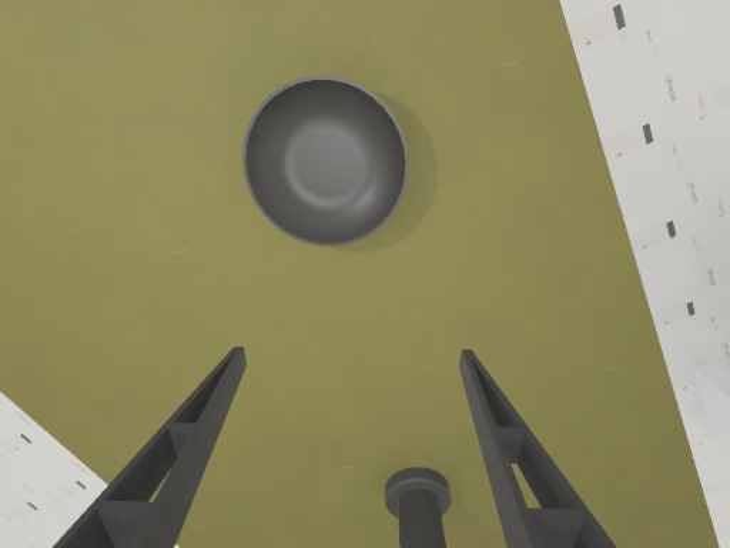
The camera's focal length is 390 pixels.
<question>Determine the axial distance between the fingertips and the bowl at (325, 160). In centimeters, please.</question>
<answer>About 28 centimeters.</answer>
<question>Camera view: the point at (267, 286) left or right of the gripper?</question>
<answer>Left.</answer>
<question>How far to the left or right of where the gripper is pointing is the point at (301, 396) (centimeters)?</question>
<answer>Left by 8 centimeters.</answer>
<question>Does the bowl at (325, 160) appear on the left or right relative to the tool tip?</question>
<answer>Left.</answer>
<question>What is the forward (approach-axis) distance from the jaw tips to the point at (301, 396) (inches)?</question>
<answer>About 11 inches.</answer>
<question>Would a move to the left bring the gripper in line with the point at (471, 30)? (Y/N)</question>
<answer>N.</answer>
